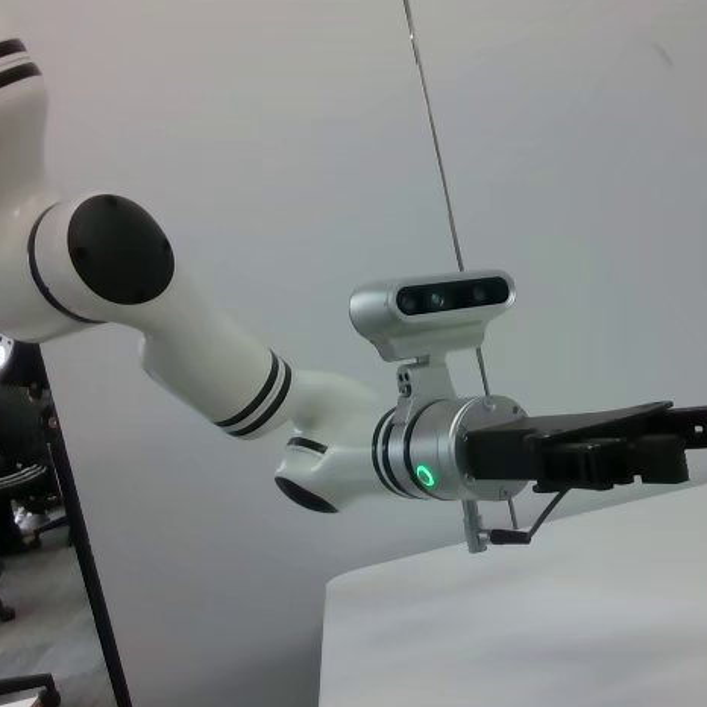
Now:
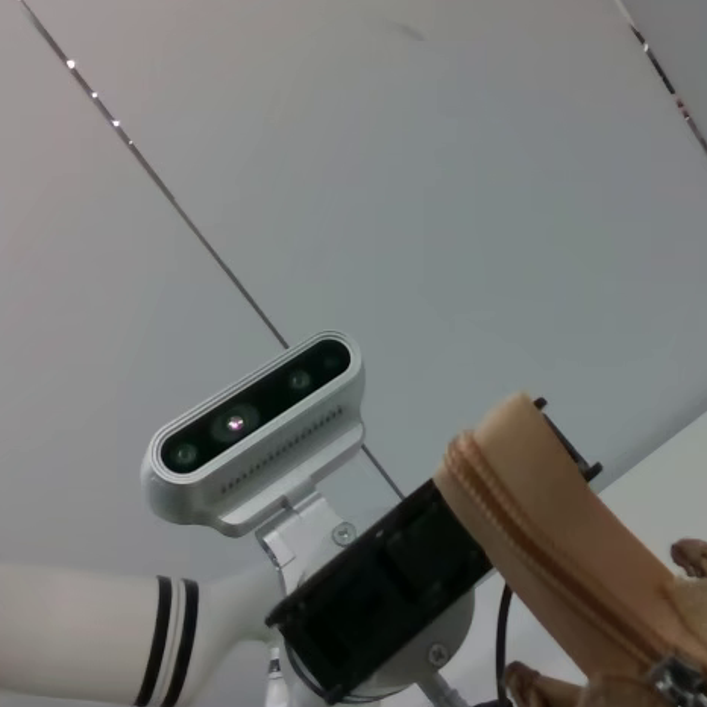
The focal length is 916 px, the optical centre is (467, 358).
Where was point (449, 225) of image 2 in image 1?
[630, 220]
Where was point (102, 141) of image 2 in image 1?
[398, 33]
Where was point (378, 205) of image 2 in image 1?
[582, 178]
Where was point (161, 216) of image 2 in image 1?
[415, 109]
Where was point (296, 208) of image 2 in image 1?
[518, 151]
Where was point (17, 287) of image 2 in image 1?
[282, 113]
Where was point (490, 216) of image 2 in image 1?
[666, 228]
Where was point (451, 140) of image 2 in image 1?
[661, 154]
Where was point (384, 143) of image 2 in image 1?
[609, 132]
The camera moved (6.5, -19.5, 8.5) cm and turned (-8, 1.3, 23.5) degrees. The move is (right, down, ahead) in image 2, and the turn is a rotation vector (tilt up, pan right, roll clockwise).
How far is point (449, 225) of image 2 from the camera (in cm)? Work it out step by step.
Match in image 1: (630, 220)
Lens distortion: small
Without the rotation = (630, 220) rotated by (8, -1.3, -23.5) degrees = (517, 38)
Disparity in y = 38 - 225 = -187 px
Pixels from centre = 38 - 358 = -320 px
Depth = (focal length * move down - pixels from centre * move ahead) / disparity = (916 * (-19.5) - (-320) * 8.5) / (-187) = (-17862 - (-2720)) / (-187) = -15142 / (-187) = 81.0 cm
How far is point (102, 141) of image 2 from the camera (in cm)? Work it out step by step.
Match in image 1: (398, 33)
Lens distortion: small
Without the rotation = (398, 33) rotated by (8, -1.3, -23.5) degrees = (214, -53)
Disparity in y = -53 - 141 = -194 px
Pixels from centre = -53 - 358 = -411 px
Depth = (focal length * move down - pixels from centre * move ahead) / disparity = (916 * (-19.5) - (-411) * 8.5) / (-194) = (-17862 - (-3493.5)) / (-194) = -14368.5 / (-194) = 74.1 cm
